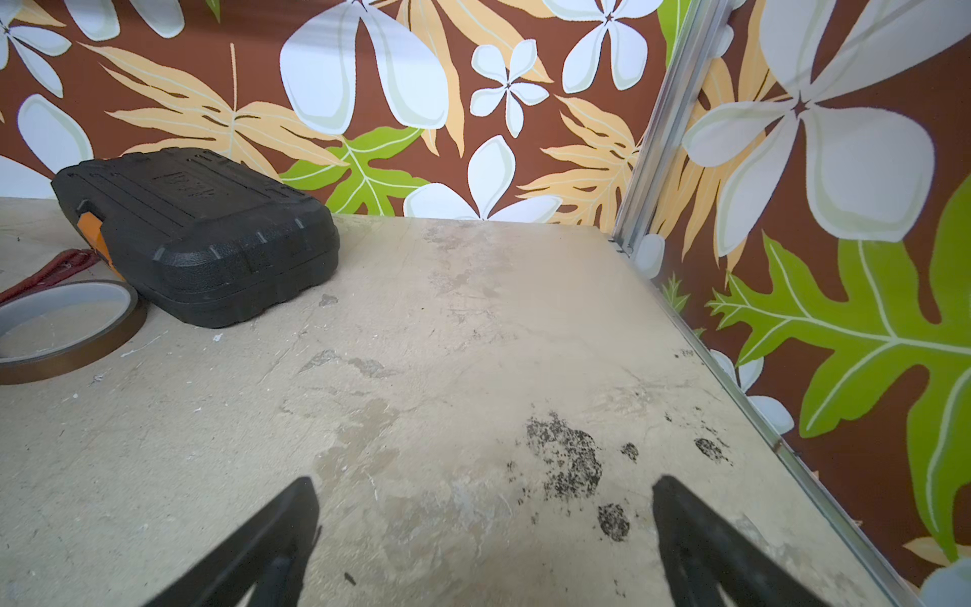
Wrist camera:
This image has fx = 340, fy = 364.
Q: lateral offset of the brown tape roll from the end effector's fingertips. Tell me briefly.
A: Roughly 27.0 centimetres left.
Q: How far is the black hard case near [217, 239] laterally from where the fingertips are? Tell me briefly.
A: Probably 19.6 centimetres left.
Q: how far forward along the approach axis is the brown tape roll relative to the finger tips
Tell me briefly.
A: Around 13.5 centimetres to go.
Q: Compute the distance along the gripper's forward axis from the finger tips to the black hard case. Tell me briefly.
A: 17.6 centimetres or so.
